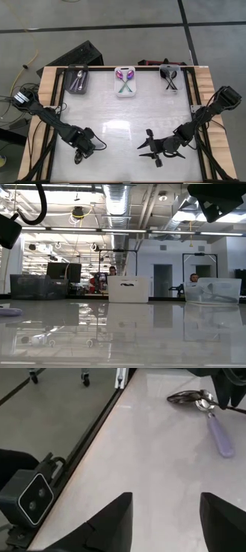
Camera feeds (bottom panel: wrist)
To reach the lilac handle at (x=220, y=439), the hand has to go right.
Along the gripper's pointing direction, the lilac handle at (x=220, y=439) lies ahead of the fingertips by 25.8 cm.
